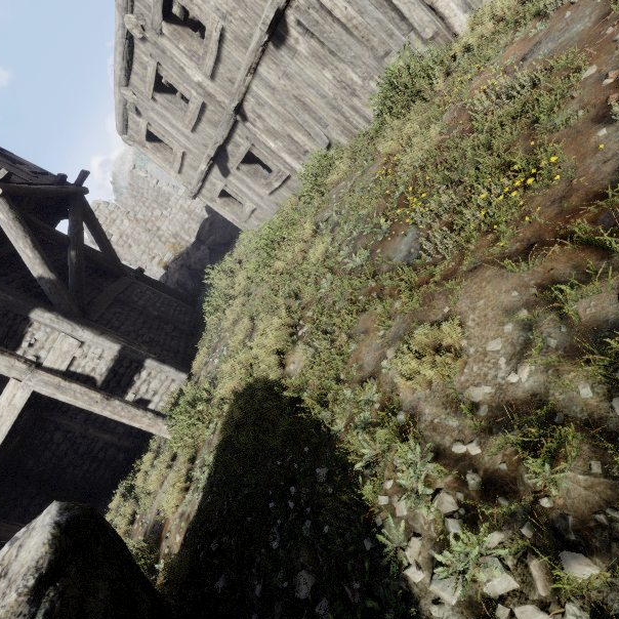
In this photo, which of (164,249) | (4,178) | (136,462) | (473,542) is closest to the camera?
(473,542)

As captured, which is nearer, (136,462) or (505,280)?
(505,280)

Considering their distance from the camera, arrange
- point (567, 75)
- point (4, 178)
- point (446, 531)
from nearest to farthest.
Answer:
point (446, 531), point (567, 75), point (4, 178)

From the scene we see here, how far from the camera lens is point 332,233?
18.4 ft

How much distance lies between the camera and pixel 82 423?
893 cm

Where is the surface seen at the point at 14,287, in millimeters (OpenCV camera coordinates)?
(-7416, -555, 8110)

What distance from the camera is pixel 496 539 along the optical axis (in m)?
1.59

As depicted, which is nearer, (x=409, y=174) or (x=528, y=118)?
(x=528, y=118)

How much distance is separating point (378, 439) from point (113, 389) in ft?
29.2

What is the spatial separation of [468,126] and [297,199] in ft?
18.6

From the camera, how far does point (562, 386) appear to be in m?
1.71

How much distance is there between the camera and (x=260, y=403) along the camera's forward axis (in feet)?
13.8

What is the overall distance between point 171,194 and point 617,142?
27.1m

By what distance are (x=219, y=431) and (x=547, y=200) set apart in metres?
4.62

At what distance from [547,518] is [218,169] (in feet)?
36.4

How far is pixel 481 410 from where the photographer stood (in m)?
1.97

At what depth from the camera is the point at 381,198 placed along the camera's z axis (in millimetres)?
4564

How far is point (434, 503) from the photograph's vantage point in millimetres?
1885

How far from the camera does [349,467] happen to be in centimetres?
254

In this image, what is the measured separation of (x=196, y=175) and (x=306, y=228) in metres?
6.61

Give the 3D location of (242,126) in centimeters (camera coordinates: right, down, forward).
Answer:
(-174, -474, 847)

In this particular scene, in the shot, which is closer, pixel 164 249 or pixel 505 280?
pixel 505 280

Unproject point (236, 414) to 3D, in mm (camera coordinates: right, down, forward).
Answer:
(-1070, 1530, 4753)
